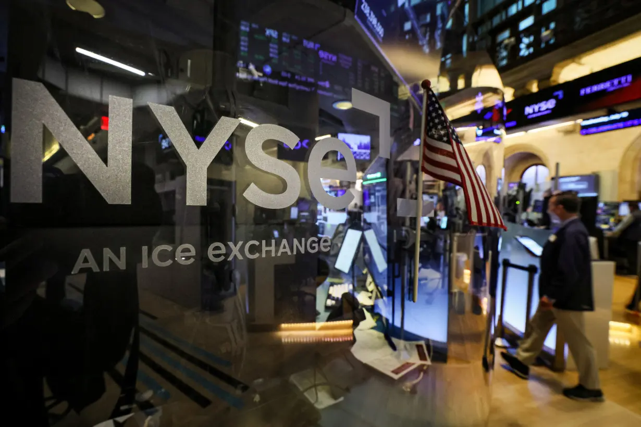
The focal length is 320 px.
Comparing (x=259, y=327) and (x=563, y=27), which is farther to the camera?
(x=563, y=27)

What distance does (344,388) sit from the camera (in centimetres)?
272

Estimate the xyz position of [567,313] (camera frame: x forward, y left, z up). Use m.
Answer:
(3.29, -2.51, -1.01)

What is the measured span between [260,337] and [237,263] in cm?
83

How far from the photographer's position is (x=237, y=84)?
2.19m

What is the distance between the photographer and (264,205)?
78.8 inches

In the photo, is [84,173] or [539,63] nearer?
[84,173]

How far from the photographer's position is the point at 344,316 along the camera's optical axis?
110 inches

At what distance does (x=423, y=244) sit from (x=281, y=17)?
10.1 feet

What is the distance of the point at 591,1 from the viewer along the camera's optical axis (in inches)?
322

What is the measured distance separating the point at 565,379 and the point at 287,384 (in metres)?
3.13

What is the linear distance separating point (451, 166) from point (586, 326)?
2.97 metres

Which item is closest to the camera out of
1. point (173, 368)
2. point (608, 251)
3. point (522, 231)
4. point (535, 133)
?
point (173, 368)

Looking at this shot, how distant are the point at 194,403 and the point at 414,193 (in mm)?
2409

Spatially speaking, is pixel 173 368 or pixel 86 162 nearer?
pixel 86 162

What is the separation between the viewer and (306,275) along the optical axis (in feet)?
8.12

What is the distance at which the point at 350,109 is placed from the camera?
255 centimetres

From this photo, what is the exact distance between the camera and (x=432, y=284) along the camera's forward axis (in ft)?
15.2

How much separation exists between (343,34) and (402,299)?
2.64 metres

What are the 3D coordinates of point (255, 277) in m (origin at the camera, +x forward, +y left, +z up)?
(2.24, 0.45, -0.44)

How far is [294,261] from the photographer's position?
2.28 meters

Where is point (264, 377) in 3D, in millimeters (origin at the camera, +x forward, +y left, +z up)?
(2441, 419, -1237)

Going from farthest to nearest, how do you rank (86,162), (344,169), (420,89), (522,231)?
1. (522,231)
2. (420,89)
3. (344,169)
4. (86,162)
